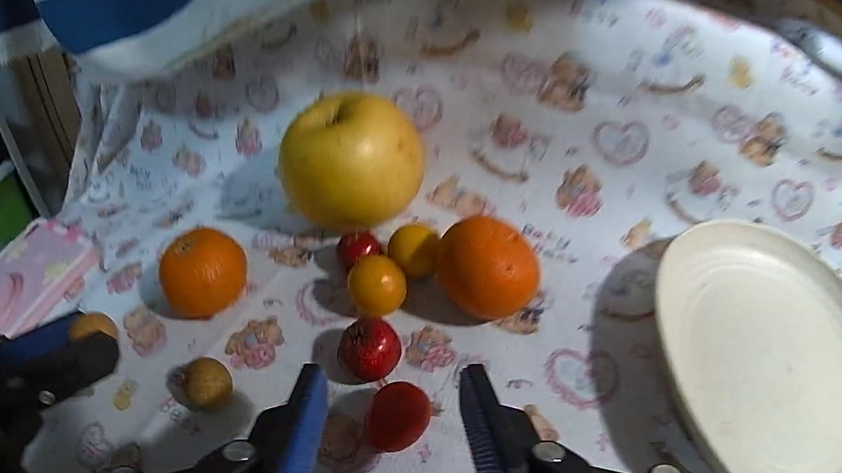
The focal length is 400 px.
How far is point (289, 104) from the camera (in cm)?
28.6
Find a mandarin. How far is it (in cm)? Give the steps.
Location: (489, 266)
Edges: (458, 224), (516, 312)
Span in the image = sqrt((516 - 458)**2 + (312 - 224)**2) = 105 px
Physical span ~ 4.7 cm
Distance = focal length * physical span / span in the image = 400 * 4.7 / 105 = 17.9 cm
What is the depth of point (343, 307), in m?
0.204
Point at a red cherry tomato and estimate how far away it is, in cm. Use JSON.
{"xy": [398, 416], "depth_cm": 13.9}
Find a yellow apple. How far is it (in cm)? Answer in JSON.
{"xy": [352, 159], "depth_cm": 19.8}
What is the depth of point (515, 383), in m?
0.162
